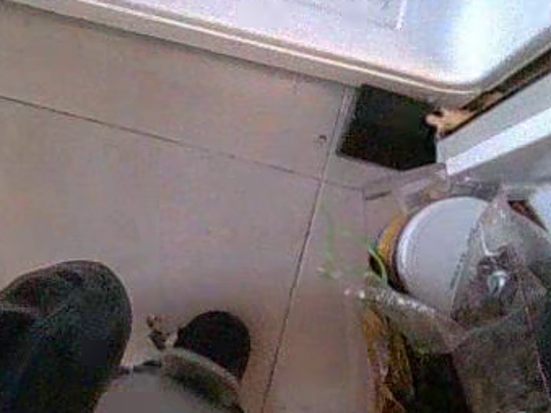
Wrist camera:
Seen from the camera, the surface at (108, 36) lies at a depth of 24.8 inches.
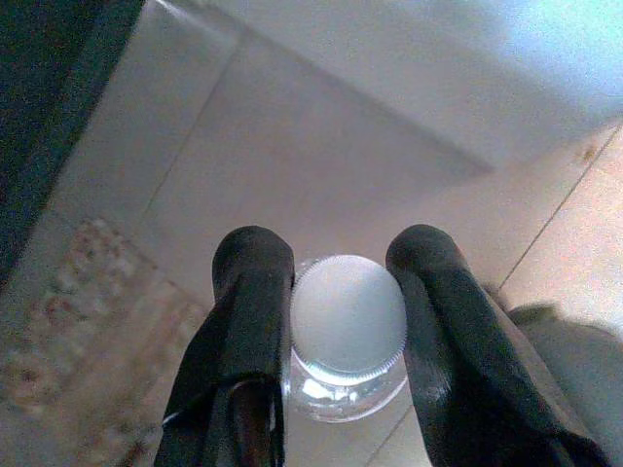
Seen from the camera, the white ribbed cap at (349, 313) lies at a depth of 3.3 inches.
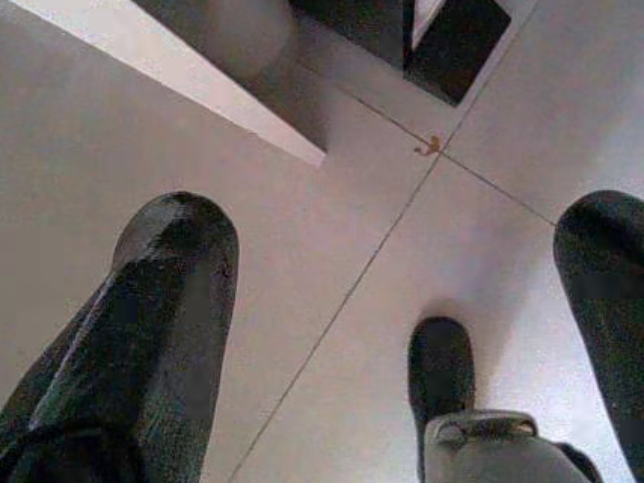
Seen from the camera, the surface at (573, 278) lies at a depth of 3.9 inches.
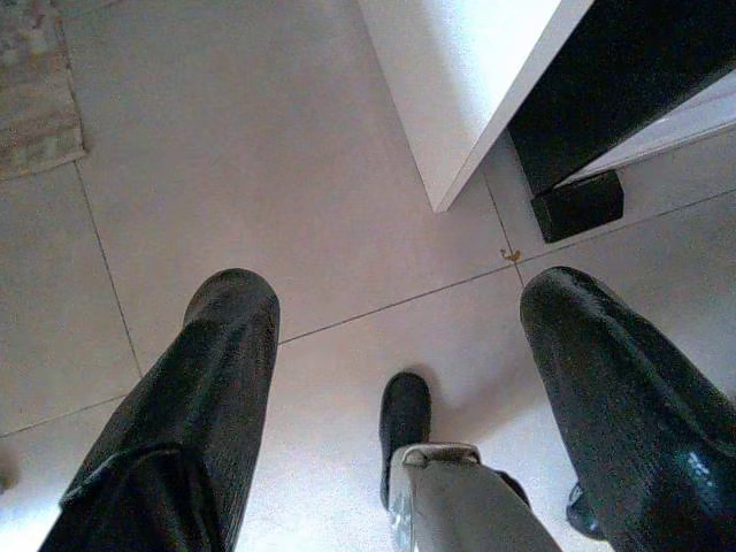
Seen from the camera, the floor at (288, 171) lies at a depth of 26.4 inches.
